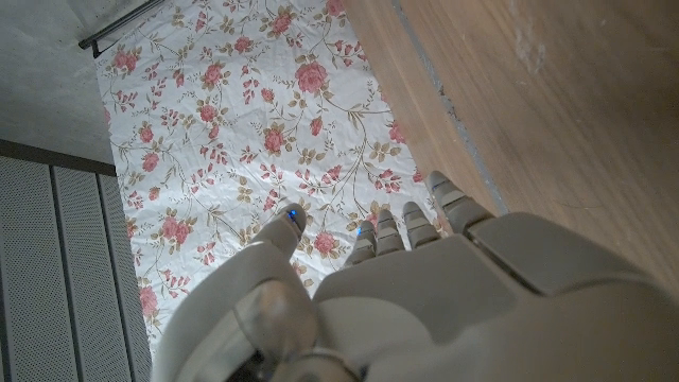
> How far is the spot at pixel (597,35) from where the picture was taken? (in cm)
10.5 centimetres
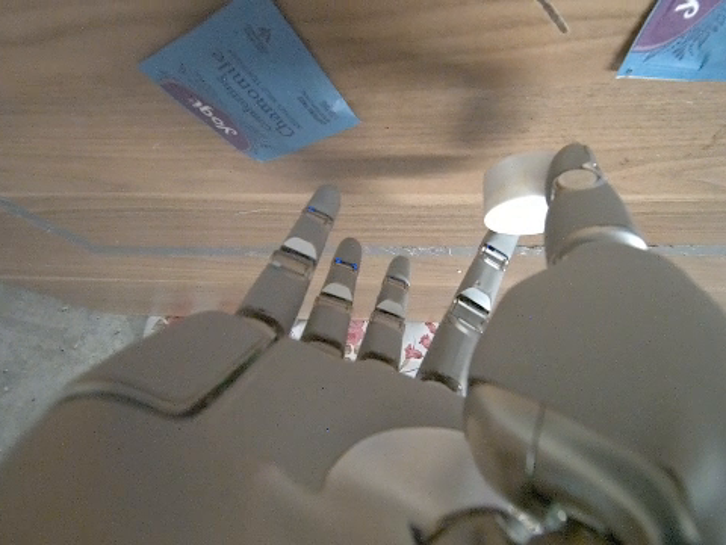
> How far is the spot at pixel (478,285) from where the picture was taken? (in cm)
14.0 centimetres
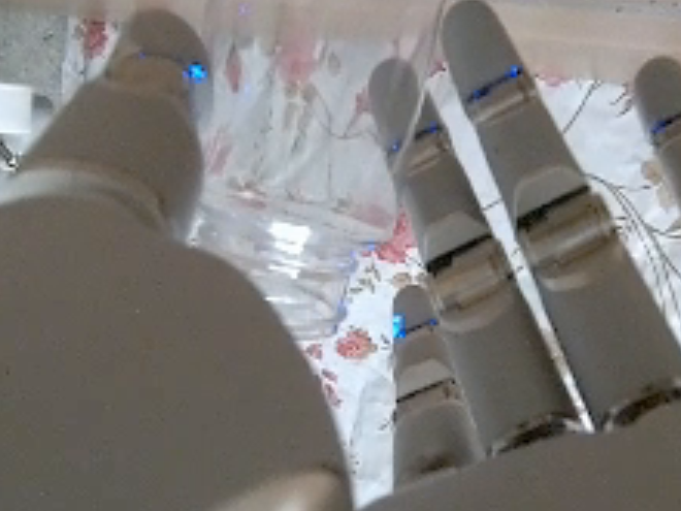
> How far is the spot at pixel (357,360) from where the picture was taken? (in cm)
71.2 centimetres
